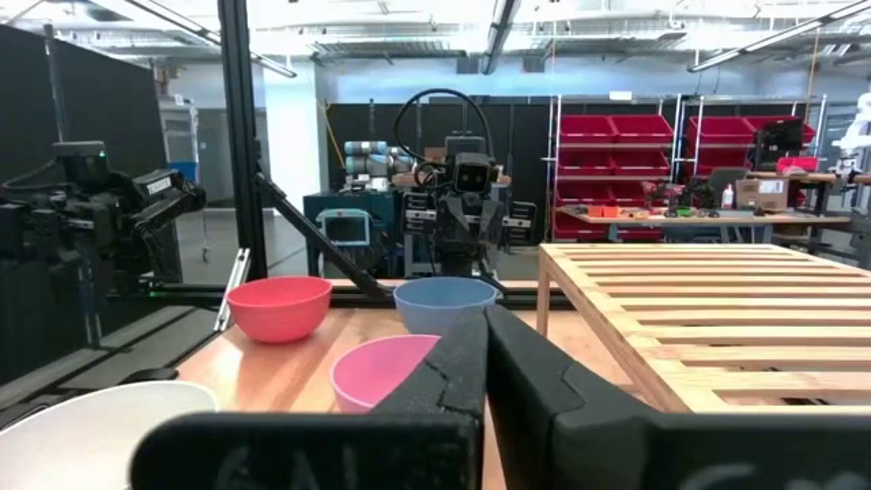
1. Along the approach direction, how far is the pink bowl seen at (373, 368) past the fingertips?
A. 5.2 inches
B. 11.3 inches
B
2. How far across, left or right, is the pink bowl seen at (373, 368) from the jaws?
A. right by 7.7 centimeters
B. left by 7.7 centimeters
B
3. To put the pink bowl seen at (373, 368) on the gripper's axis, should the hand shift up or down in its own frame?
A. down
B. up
A
